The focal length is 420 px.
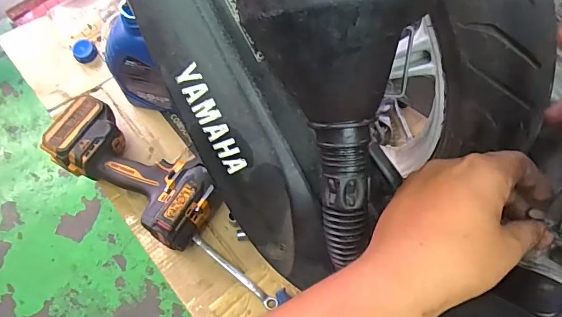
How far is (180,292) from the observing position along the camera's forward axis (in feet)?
2.12

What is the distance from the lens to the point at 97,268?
53.95 inches

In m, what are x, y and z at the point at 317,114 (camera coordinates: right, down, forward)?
(0.024, -0.029, 0.288)

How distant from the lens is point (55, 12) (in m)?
0.82

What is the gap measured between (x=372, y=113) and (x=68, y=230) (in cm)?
138.3

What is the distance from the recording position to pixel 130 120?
2.428ft

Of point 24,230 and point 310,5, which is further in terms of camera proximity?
point 24,230

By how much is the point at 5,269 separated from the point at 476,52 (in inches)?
63.46

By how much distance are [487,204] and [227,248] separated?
482 millimetres

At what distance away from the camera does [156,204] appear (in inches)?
24.53

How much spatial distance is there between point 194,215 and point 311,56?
0.42m

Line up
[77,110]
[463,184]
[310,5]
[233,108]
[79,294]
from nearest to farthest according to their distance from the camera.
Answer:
[310,5], [463,184], [233,108], [77,110], [79,294]

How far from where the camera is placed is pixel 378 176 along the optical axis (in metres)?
0.34

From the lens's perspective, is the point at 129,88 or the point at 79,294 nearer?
the point at 129,88

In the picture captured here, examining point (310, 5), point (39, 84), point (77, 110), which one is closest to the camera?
point (310, 5)

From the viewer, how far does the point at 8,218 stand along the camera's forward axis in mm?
1414

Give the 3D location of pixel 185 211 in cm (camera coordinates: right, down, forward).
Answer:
(-14.0, 7.7, 60.7)

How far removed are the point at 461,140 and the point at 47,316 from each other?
1.42 metres

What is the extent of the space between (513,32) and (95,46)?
720mm

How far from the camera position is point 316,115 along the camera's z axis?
0.29 meters

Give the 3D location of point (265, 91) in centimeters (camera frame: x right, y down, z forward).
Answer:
(-1.3, -5.2, 33.4)

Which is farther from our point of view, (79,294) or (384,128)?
(79,294)

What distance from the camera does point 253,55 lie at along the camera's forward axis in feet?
1.06
